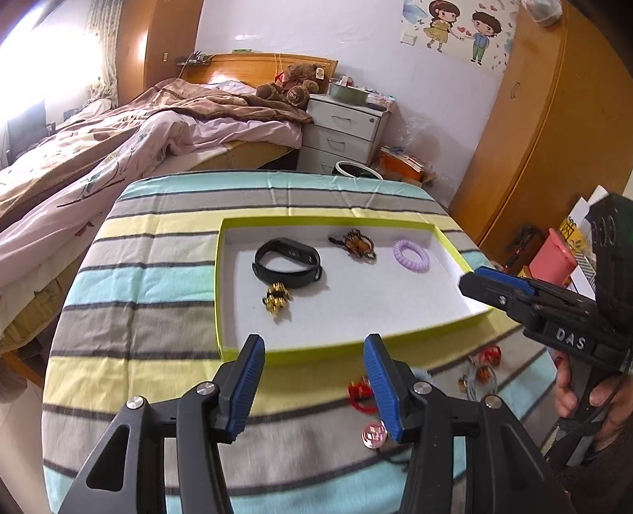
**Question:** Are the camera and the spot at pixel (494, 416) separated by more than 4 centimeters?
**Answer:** yes

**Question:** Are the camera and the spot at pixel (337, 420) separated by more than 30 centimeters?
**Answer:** no

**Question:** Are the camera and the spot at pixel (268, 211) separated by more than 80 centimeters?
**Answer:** no

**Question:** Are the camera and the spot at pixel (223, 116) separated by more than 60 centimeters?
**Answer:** yes

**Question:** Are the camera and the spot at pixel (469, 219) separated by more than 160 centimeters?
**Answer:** no

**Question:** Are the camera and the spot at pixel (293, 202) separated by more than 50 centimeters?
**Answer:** no

